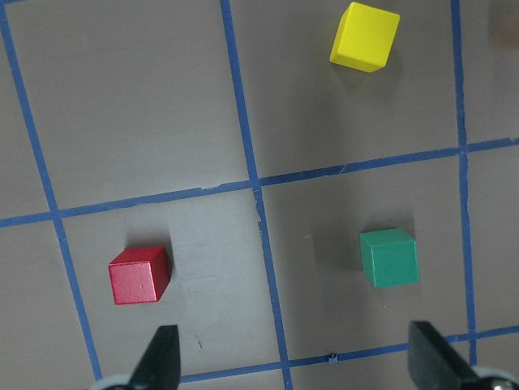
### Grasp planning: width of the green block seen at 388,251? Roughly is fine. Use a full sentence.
Measured across, the green block seen at 388,251 comes to 6 cm.

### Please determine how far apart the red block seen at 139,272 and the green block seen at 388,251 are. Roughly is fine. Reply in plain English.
Straight-line distance, the red block seen at 139,272 to the green block seen at 388,251: 27 cm.

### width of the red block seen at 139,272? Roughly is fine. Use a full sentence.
A grasp on the red block seen at 139,272 requires a jaw opening of about 7 cm.

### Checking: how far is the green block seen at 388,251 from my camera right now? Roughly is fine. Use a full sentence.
The camera sees the green block seen at 388,251 at a depth of 40 cm.

